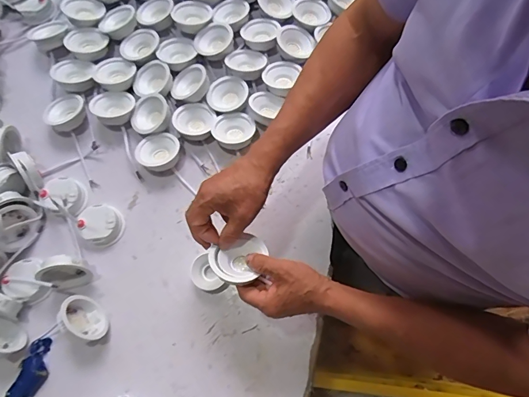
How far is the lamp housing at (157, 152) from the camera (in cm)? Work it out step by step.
Edge pixels: (134, 152), (179, 152)
Physical span ≈ 7.5 cm
Span in the image = 179 - 134 = 45 px
Focal length ≈ 380 px
Distance = focal length × physical span / span in the image = 380 × 7.5 / 45 = 63.3 cm
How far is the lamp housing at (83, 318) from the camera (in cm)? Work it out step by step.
Edge pixels: (65, 299), (103, 337)
Physical span ≈ 7.8 cm
Span in the image = √((103 - 65)² + (337 - 299)²) = 54 px
Distance = focal length × physical span / span in the image = 380 × 7.8 / 54 = 54.9 cm
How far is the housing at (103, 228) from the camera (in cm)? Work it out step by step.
Edge pixels: (76, 225), (125, 225)
Physical span ≈ 7.8 cm
Span in the image = 125 - 76 = 49 px
Distance = focal length × physical span / span in the image = 380 × 7.8 / 49 = 60.5 cm
